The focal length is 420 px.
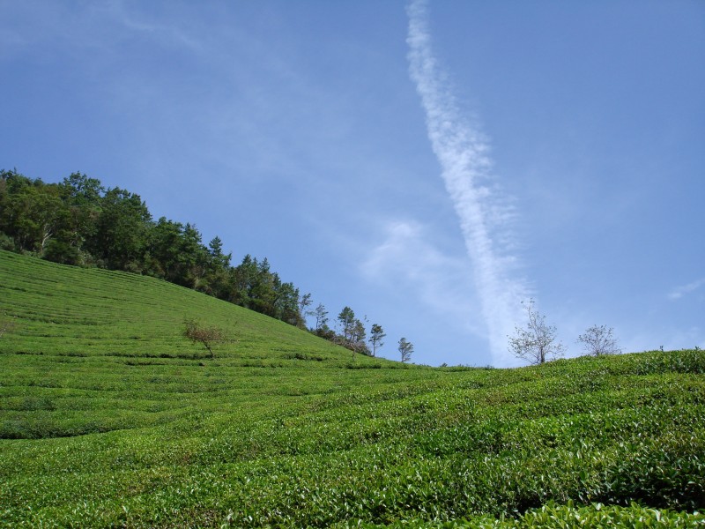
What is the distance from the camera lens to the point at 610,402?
623 inches

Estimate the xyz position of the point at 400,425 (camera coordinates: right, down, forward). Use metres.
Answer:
(2.00, 6.70, 17.39)

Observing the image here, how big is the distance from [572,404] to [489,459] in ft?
23.9

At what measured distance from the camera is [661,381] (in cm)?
1753

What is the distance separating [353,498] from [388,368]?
180 feet

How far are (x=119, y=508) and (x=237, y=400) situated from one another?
27517 millimetres

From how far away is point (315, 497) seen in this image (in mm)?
10508

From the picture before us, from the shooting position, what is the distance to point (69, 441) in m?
27.1

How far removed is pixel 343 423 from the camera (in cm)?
1952

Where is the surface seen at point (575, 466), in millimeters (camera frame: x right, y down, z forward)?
(5219, 4743, 9797)

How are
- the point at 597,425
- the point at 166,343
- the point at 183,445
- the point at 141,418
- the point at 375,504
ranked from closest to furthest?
the point at 375,504 → the point at 597,425 → the point at 183,445 → the point at 141,418 → the point at 166,343

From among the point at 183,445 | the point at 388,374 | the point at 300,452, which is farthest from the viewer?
the point at 388,374

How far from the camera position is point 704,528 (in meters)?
6.09

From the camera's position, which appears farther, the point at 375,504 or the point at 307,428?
the point at 307,428

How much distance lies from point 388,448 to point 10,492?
48.3 ft

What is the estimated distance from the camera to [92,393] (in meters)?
40.1

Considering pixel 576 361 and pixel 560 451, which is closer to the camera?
pixel 560 451

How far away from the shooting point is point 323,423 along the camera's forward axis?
20469 mm

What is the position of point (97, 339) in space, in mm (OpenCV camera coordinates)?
(-37199, 10858, 60906)

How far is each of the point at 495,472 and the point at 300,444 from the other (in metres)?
9.33

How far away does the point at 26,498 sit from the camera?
15453mm

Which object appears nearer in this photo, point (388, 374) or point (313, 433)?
point (313, 433)

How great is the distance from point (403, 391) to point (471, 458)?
13358mm
